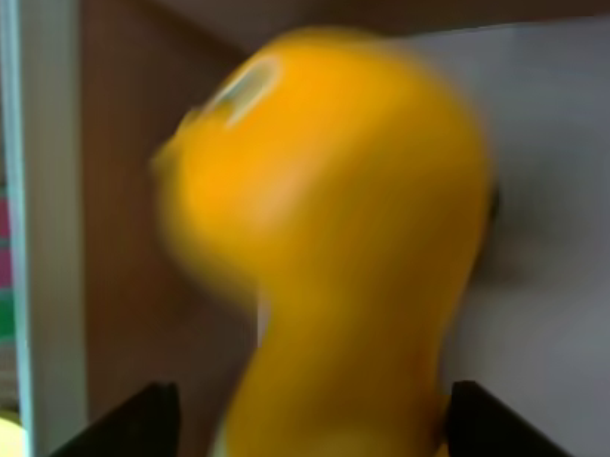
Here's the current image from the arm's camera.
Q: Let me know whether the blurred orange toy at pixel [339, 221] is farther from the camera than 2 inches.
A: Yes
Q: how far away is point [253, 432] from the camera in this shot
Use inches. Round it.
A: About 3 inches
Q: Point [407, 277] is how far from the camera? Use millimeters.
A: About 86 millimeters
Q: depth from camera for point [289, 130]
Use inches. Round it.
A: About 3 inches
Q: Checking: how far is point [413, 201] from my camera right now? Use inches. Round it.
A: About 3 inches
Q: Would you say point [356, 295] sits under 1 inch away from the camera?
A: No
